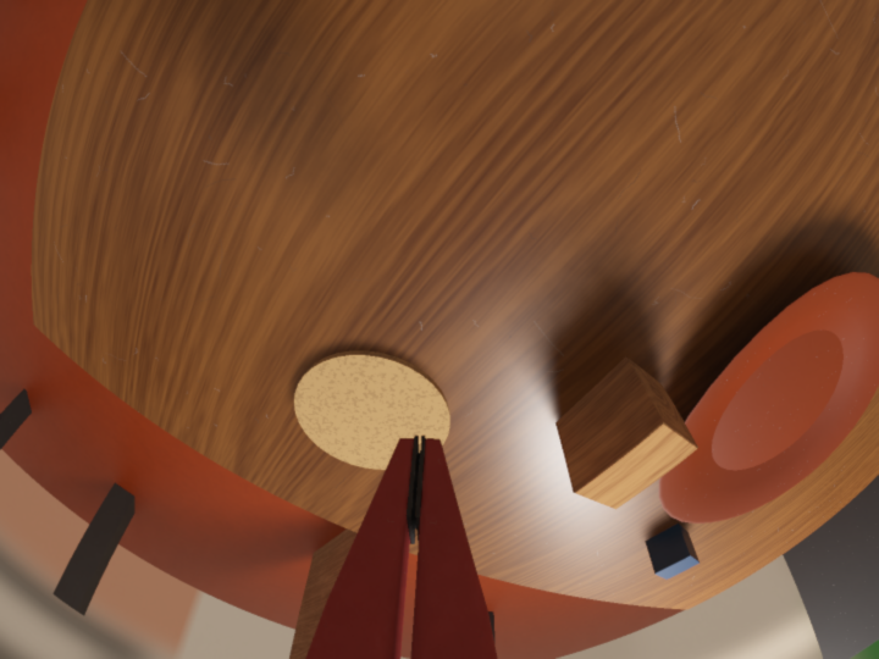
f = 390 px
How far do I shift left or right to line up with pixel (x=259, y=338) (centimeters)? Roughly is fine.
Left: 9 cm.

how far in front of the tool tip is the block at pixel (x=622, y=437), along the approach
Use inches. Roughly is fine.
About 1 in.

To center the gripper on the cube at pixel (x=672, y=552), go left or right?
Right.

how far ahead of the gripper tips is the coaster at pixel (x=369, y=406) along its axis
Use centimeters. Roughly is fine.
About 6 cm.

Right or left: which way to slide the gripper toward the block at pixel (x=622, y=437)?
Right.

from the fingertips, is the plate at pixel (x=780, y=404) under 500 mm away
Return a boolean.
True

